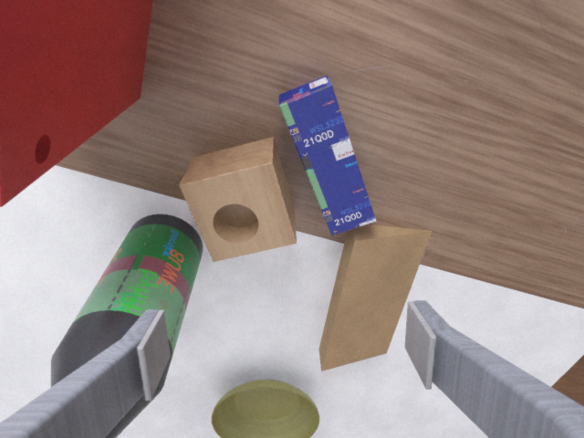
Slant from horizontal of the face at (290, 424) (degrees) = 39
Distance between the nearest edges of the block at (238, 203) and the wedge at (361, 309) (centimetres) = 4.4
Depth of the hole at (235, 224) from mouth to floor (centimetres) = 1.9
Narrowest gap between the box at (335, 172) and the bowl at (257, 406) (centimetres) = 17.2
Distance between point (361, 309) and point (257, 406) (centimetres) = 17.5
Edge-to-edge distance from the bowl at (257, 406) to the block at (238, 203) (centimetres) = 15.9
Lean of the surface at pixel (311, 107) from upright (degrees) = 90
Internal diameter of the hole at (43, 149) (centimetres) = 1.1
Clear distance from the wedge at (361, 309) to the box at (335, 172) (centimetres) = 1.1
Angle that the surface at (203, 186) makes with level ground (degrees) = 0
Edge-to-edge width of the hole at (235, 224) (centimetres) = 2.9
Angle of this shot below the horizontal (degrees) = 59
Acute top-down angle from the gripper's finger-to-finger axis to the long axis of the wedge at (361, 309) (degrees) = 82
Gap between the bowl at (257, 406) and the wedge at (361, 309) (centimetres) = 3.4
